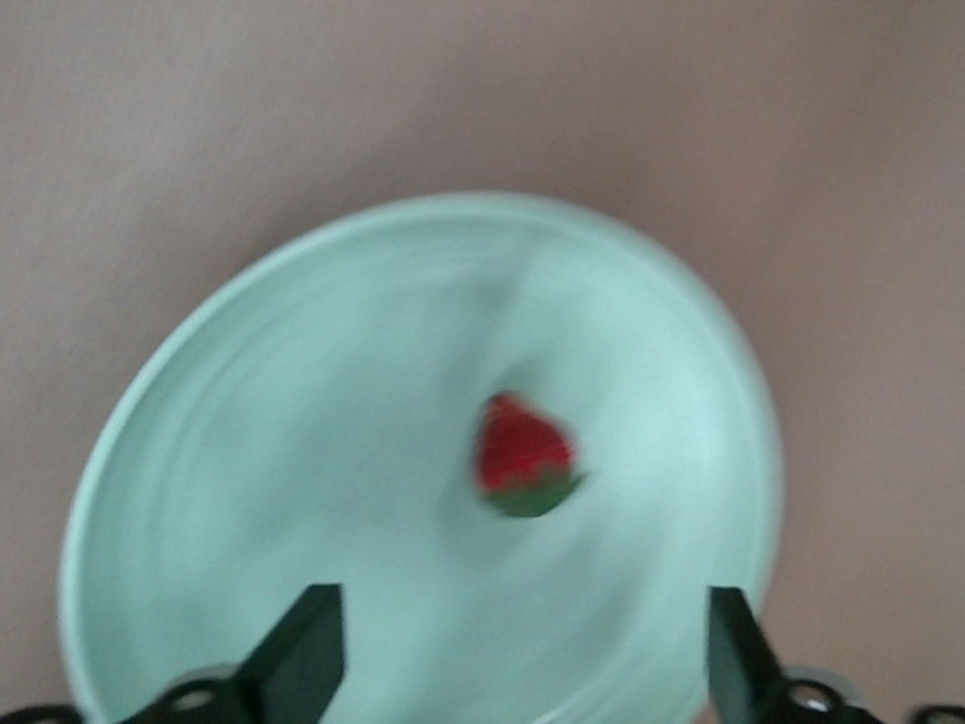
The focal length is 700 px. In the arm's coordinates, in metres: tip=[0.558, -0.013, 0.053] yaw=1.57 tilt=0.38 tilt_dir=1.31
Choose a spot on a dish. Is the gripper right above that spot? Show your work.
Dish: pixel (260, 393)
Where the gripper would land: (470, 513)
Gap right in the image ≈ -0.056 m
Gap up in the image ≈ 0.046 m
Image right, in the arm's axes = (cos(yaw), sin(yaw)) = (cos(1.57), sin(1.57)) = (0.001, 1.000)
Image up, in the arm's axes = (-sin(yaw), cos(yaw)) = (-1.000, 0.001)
Move = gap right * image right + gap up * image up = -0.056 * (0.001, 1.000) + 0.046 * (-1.000, 0.001) = (-0.046, -0.056) m
Target = tip + move = (0.558, -0.013) + (-0.046, -0.056) = (0.512, -0.069) m
Length of the move = sqrt((-0.046)^2 + (-0.056)^2) = 0.072 m
Lined up (within 0.02 m)? 0.072 >= 0.02, so no
